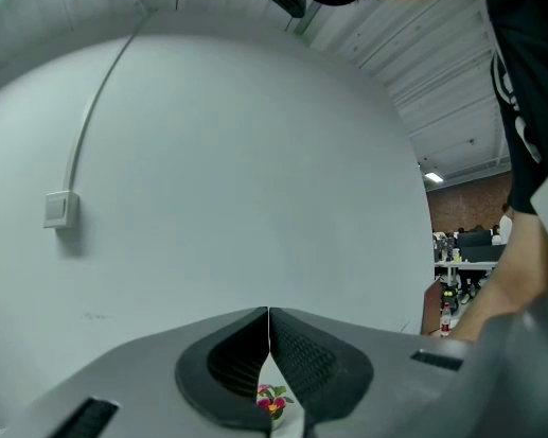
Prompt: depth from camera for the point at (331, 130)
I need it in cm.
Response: 66.1 cm

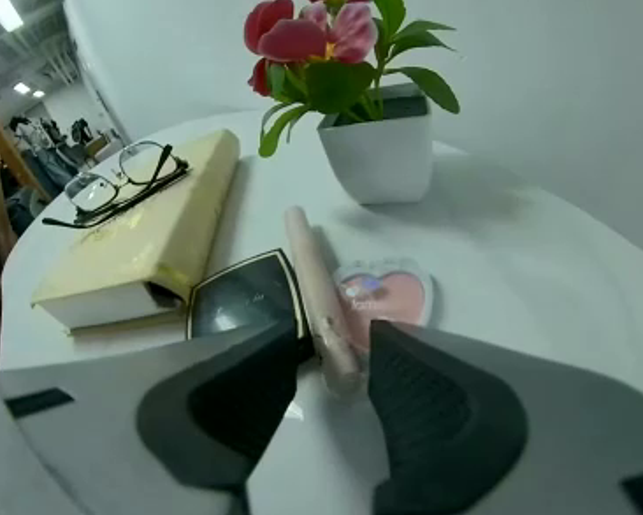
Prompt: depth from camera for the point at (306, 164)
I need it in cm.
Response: 26.0 cm

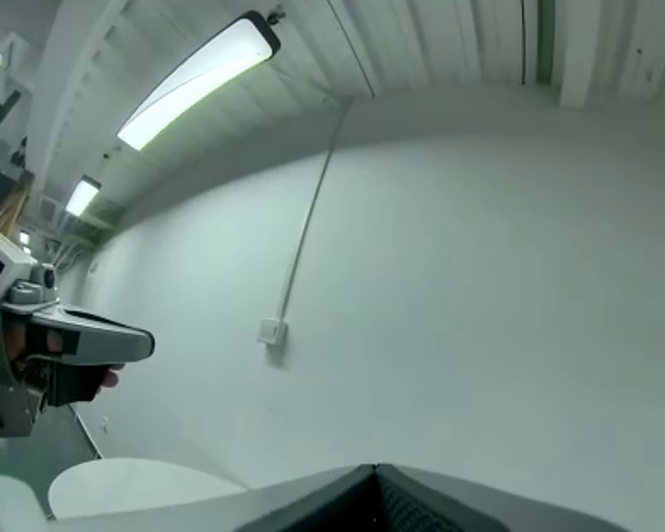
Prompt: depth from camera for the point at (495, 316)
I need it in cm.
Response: 60.1 cm

